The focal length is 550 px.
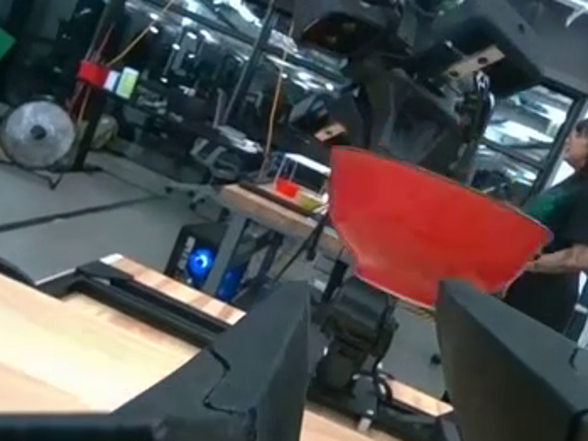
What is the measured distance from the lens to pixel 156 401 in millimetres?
62

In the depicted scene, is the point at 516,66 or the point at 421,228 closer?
the point at 421,228

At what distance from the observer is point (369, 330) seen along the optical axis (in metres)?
0.667

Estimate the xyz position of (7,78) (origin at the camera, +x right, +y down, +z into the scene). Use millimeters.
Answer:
(-2290, -1140, 4499)

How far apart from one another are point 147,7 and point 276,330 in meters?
4.761

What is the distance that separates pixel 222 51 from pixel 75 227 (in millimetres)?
1852

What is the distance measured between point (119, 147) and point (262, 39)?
1.438 metres

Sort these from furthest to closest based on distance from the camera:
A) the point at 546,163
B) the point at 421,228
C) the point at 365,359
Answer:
the point at 546,163 → the point at 365,359 → the point at 421,228

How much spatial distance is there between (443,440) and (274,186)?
5.675 feet

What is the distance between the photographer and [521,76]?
29.7cm

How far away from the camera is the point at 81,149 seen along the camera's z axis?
4066 mm

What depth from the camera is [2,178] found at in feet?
12.126

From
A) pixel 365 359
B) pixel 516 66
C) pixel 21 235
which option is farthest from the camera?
pixel 21 235

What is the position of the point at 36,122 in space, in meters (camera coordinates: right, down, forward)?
(-1.707, -0.653, 3.730)

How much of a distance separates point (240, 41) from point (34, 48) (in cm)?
165.2

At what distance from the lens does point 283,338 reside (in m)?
0.079

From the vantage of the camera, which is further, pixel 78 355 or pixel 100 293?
pixel 100 293

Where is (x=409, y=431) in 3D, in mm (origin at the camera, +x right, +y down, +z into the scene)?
(149, 271, 698)

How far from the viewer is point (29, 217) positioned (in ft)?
10.669

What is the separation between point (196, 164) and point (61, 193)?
1.032 meters

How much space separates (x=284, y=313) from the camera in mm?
88

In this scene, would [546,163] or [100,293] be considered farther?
[546,163]

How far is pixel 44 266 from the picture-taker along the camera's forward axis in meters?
2.712
